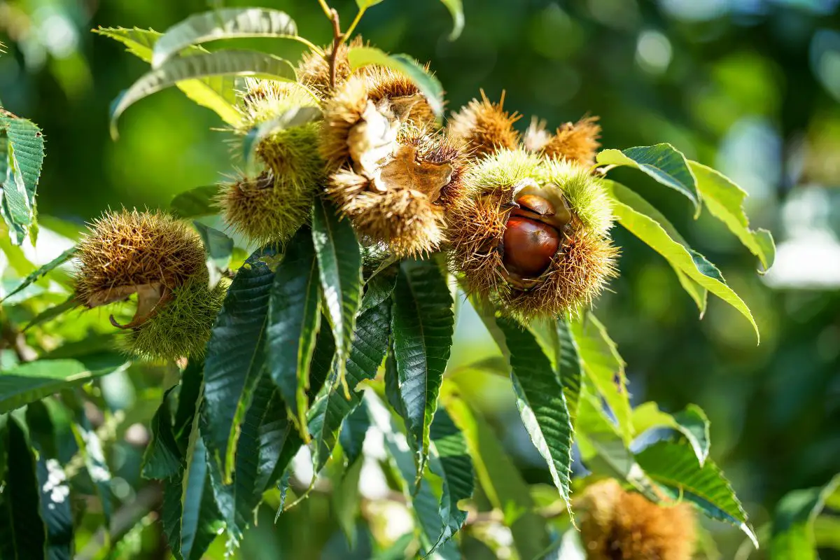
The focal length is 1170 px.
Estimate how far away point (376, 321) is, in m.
0.49
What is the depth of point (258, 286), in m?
0.46
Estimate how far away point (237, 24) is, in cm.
43.0
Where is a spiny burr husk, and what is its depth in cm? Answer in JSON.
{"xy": [530, 235], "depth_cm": 48.9}
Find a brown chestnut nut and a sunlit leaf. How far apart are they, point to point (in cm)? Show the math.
Brown chestnut nut: pixel (529, 246), depth: about 48.9 cm
Sunlit leaf: pixel (236, 358), depth: about 44.5 cm
Gap in the image plane: about 12.3 cm
Depth gap = 48.9 - 44.5 = 4.4 cm
Straight-line distance = sqrt(gap in the image plane^2 + depth gap^2) = sqrt(12.3^2 + 4.4^2) = 13.1 cm
